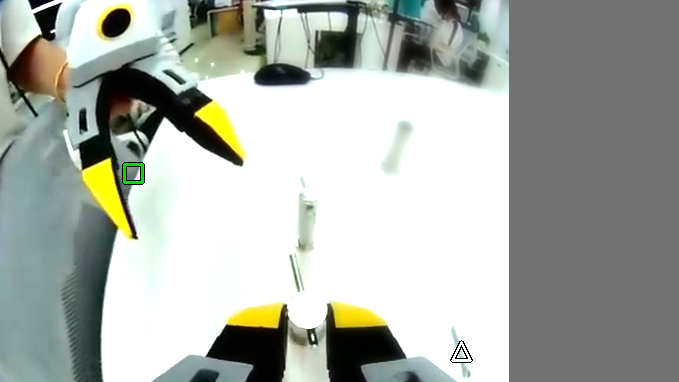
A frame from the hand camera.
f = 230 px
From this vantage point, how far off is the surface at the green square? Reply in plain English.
From the viewpoint of this photo, the surface at the green square is 30.5 cm away.
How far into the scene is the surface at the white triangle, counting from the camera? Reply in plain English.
The range from the camera to the surface at the white triangle is 9.7 cm.
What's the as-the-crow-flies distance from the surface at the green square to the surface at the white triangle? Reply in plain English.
Between the surface at the green square and the surface at the white triangle, the distance is 42.1 cm.
